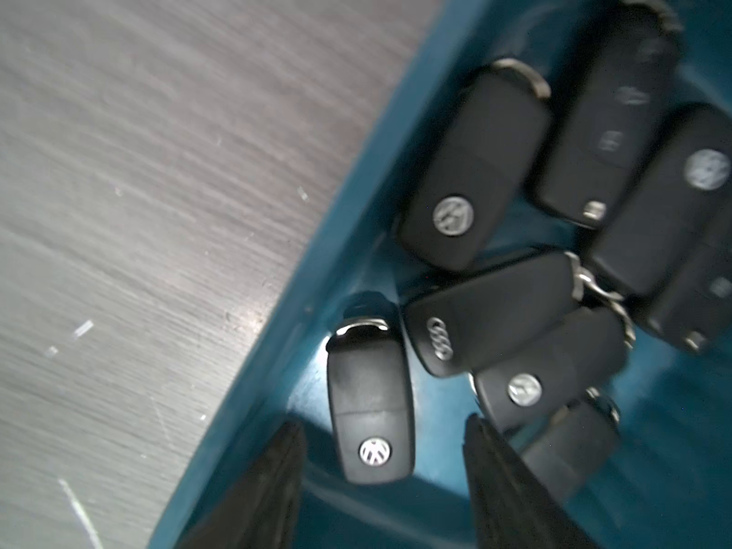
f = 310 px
Q1. how far from the badged car key at pixel (371, 404) are the gripper tips right now
Answer in a sentence.
A1. The distance from the fingertips to the badged car key at pixel (371, 404) is 20 millimeters.

